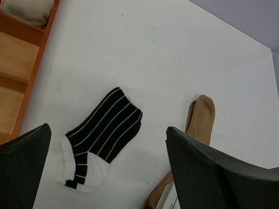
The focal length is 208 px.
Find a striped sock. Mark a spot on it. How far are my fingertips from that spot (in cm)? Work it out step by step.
Where the fingertips would meet: at (107, 130), depth: about 14.9 cm
Striped sock: at (106, 130), depth: about 35.5 cm
Ahead = object depth - fingertip depth = 35.5 - 14.9 = 20.6 cm
Right of the fingertips: about -1.0 cm
Down from the fingertips: about 2.5 cm
Total distance = sqrt(ahead^2 + right^2 + down^2) = sqrt(20.6^2 + (-1.0)^2 + 2.5^2) = 20.8 cm
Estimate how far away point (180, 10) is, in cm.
53.8
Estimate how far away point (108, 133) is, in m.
0.356
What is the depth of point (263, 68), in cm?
68.1
